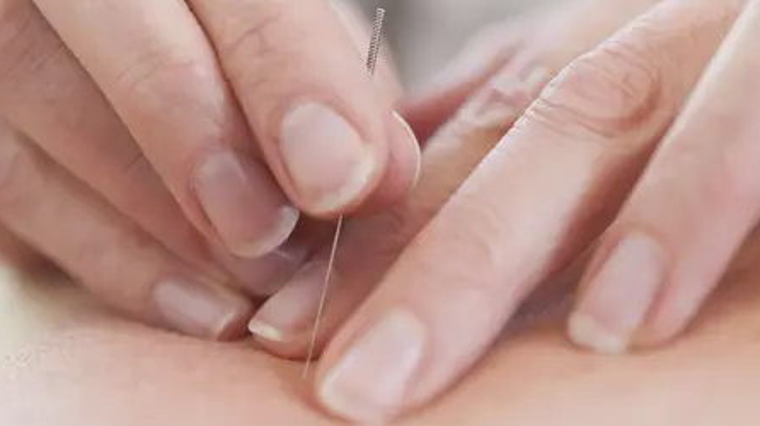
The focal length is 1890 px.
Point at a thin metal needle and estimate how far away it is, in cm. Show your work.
Pixel: (339, 220)
Edges: (302, 377), (384, 9)
Size in the image = sqrt((384 - 302)^2 + (377 - 9)^2) = 377 px
Physical size ≈ 4.8 cm
Depth = focal length * physical size / size in the image = 1890 * 4.8 / 377 = 24.1 cm
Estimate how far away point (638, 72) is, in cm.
22.5
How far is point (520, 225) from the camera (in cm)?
21.2
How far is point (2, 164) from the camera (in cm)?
25.3
